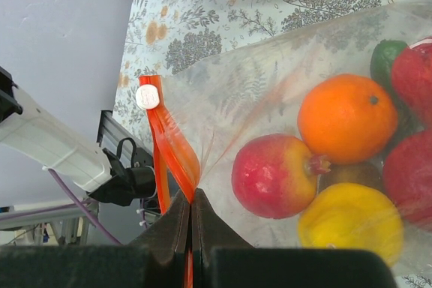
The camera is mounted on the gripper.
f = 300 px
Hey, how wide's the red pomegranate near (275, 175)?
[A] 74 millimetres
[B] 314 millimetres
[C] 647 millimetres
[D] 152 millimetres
[A]
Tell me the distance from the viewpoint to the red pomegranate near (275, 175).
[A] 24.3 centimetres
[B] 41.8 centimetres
[A]
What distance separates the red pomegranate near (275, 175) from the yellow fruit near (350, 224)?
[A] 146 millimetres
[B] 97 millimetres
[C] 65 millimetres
[C]
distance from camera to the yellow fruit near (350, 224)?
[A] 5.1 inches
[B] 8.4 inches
[B]
